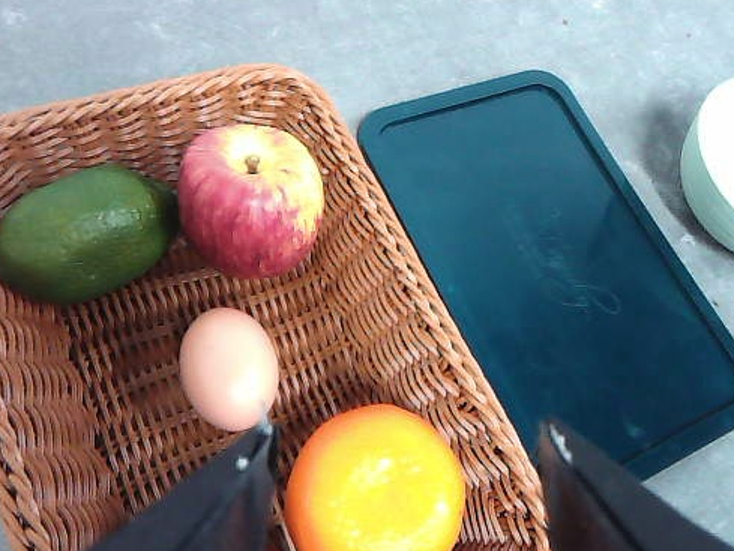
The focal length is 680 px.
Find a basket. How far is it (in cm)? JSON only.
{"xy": [89, 430], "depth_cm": 31.5}
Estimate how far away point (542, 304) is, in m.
0.413
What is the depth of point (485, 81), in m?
0.479
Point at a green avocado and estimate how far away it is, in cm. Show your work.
Position in the image: (96, 227)
Edges: (61, 178), (108, 290)
Apparent size = √((108 - 61)² + (290 - 178)²) = 121 px
Real size ≈ 5.5 cm
Distance = focal length · real size / apparent size = 680 · 5.5 / 121 = 30.9 cm
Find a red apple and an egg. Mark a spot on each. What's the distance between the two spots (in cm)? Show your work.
Red apple: pixel (249, 182), depth ≈ 31.3 cm
Egg: pixel (225, 361), depth ≈ 30.8 cm
Offset in the image plane ≈ 8.2 cm
Depth offset = 31.3 - 30.8 = 0.5 cm
Straight-line distance = √(offset in the image plane² + depth offset²) = √(8.2² + 0.5²) = 8.2 cm
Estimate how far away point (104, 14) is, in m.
0.435
